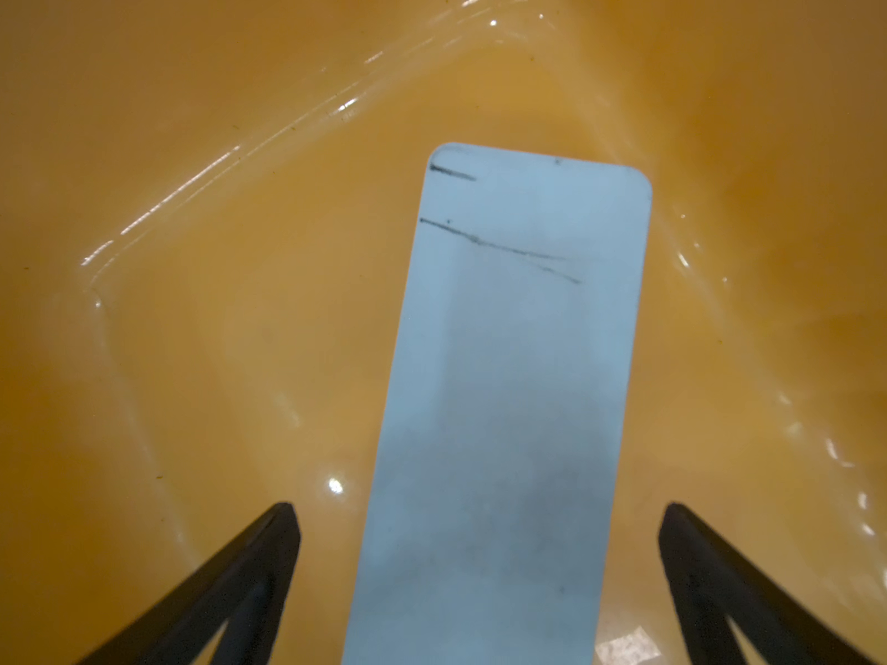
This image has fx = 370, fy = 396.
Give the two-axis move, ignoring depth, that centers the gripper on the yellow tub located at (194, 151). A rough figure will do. 97 mm to the left and 79 mm up to line up with the yellow tub.
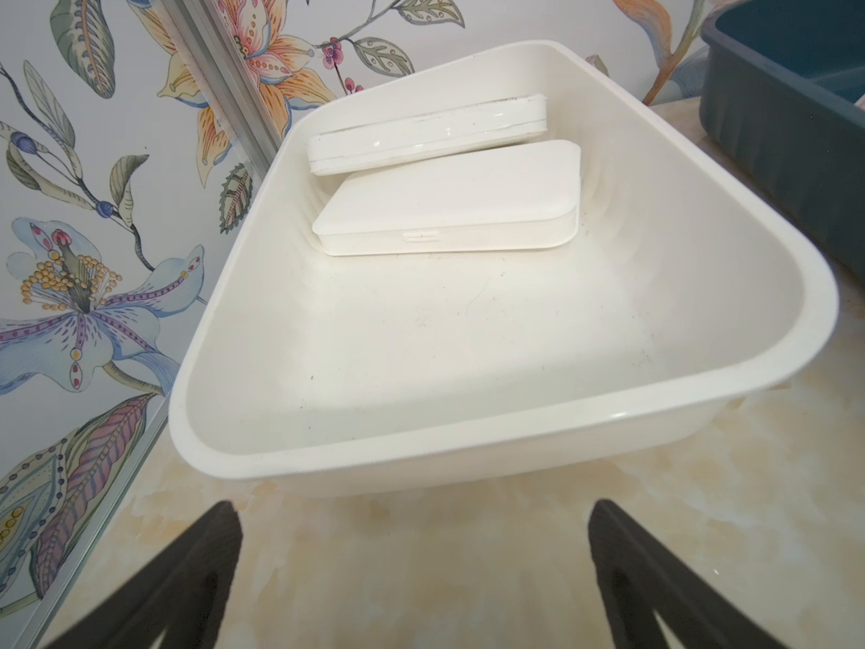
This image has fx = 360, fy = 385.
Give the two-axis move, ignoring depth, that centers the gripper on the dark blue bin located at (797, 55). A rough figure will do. 287 mm to the right and 129 mm up to line up with the dark blue bin.
